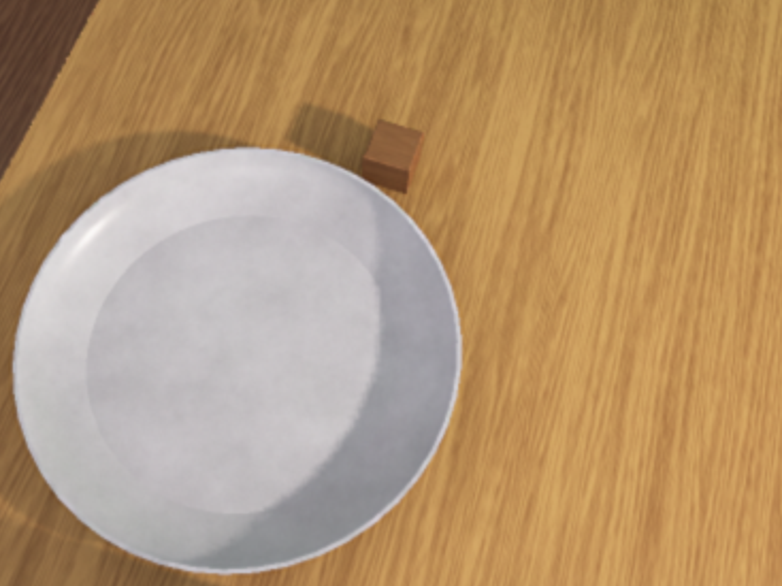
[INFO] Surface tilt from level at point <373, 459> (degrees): 25°
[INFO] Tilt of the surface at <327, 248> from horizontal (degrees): 2°
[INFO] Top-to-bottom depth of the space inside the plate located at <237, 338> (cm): 3 centimetres
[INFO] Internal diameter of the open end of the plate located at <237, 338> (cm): 26 centimetres
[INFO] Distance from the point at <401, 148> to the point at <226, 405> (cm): 20 centimetres
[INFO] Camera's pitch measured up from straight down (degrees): 23°
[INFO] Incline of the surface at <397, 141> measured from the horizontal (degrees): 0°
